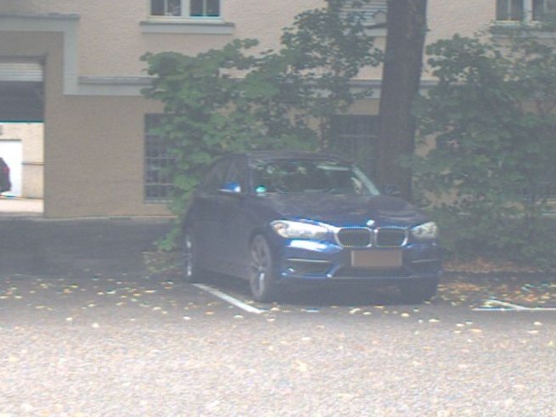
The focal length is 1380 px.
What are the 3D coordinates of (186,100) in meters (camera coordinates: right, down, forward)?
(-1.12, -1.26, 16.71)

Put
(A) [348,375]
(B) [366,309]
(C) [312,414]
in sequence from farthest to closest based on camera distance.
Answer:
(B) [366,309], (A) [348,375], (C) [312,414]

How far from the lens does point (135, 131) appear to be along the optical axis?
2305 centimetres

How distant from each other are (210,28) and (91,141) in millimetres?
2715

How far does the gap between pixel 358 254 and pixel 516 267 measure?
5.45 metres

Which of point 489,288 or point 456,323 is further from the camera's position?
point 489,288

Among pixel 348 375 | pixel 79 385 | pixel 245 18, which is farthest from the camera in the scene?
pixel 245 18

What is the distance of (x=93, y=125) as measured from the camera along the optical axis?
22908 mm

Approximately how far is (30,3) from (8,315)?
12.1 m

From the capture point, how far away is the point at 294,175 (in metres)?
15.8

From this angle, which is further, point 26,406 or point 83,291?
point 83,291

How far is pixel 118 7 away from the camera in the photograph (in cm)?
2299

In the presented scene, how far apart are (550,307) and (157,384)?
5.46 meters

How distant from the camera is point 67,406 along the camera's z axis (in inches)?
299

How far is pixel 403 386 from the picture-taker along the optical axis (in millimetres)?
8094

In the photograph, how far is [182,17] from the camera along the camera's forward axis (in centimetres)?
2341

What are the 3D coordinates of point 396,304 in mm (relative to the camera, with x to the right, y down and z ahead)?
(1093, 841, 12885)

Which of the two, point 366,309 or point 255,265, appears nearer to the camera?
point 366,309

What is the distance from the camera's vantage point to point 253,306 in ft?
41.0

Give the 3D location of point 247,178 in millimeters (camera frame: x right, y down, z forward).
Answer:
(-325, -305, 14802)

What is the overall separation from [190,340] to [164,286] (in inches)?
179

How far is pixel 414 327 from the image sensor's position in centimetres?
1080

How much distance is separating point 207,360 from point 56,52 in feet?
47.2
